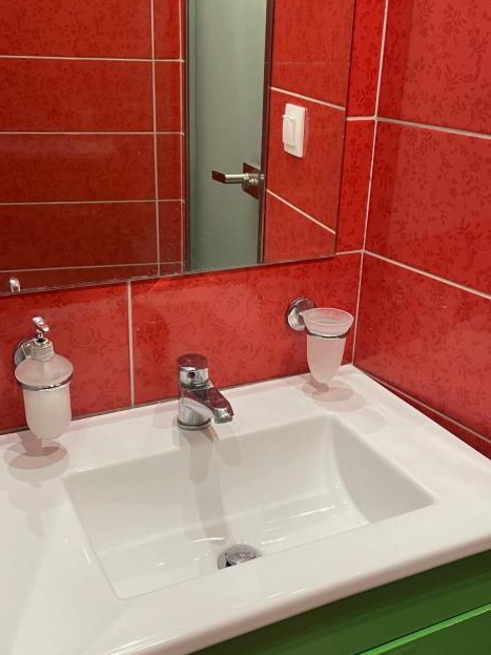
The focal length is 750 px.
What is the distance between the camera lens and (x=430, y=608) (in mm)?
931

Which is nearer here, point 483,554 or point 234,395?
point 483,554

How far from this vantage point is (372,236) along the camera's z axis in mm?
1268

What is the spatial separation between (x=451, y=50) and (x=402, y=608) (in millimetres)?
752

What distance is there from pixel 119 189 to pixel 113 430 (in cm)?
35

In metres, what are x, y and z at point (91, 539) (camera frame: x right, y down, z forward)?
(-0.21, 0.29, 0.99)

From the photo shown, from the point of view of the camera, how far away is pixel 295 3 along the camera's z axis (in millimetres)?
1138

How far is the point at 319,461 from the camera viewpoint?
46.2 inches

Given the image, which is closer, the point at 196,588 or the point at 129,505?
the point at 196,588

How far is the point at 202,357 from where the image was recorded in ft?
3.60

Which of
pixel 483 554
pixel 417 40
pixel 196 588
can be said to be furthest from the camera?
pixel 417 40

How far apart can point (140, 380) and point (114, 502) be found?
8.1 inches

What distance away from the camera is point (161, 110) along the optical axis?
104 cm

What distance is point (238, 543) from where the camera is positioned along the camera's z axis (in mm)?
1078

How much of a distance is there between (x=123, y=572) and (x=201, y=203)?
0.53 m

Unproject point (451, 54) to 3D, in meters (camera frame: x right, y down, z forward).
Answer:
(0.29, -0.38, 1.06)

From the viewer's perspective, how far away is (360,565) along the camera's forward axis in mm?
836

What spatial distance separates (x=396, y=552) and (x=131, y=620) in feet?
1.04

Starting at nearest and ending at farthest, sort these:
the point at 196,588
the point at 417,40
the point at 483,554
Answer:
the point at 196,588
the point at 483,554
the point at 417,40

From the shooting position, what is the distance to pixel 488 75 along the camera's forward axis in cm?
101

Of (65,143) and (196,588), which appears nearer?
(196,588)

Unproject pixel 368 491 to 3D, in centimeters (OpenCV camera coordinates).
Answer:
(18, 24, 110)

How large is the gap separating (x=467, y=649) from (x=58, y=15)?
981 mm
